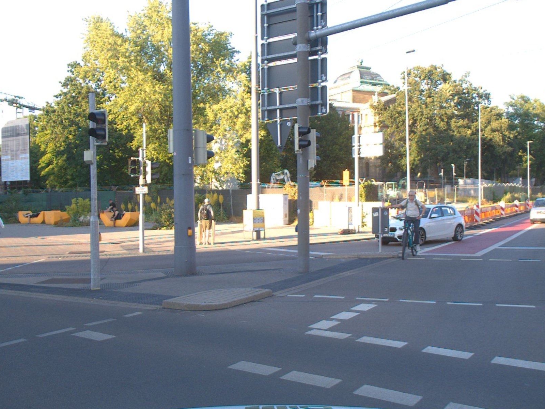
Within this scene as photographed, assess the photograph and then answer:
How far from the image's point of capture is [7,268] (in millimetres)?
15442

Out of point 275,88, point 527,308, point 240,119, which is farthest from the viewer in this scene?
point 240,119

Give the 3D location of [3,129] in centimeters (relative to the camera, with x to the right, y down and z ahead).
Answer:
(-2855, -764, 5770)

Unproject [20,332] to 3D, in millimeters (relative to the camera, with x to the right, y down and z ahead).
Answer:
(-3126, 1512, 6759)

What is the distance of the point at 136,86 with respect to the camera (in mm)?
51371

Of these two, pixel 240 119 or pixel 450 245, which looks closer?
pixel 450 245

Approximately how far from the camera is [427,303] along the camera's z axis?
828 centimetres

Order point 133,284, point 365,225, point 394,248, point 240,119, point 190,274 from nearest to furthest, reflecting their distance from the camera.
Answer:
point 133,284, point 190,274, point 394,248, point 365,225, point 240,119

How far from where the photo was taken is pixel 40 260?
1787 centimetres

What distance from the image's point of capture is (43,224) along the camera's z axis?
4159 cm

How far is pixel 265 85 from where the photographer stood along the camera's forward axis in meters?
13.5

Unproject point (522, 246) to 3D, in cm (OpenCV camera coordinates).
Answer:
(793, 129, 1769)

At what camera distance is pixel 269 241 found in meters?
23.1

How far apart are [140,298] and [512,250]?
11836 millimetres

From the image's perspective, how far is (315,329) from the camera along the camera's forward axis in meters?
6.69

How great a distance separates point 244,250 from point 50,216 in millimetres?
26749

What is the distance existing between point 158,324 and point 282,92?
297 inches

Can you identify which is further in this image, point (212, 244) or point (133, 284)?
point (212, 244)

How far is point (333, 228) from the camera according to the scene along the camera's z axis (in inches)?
1207

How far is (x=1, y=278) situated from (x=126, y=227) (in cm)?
2312

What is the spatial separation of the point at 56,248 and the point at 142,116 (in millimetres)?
35479

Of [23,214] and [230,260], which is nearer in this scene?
[230,260]

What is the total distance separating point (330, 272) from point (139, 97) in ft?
142
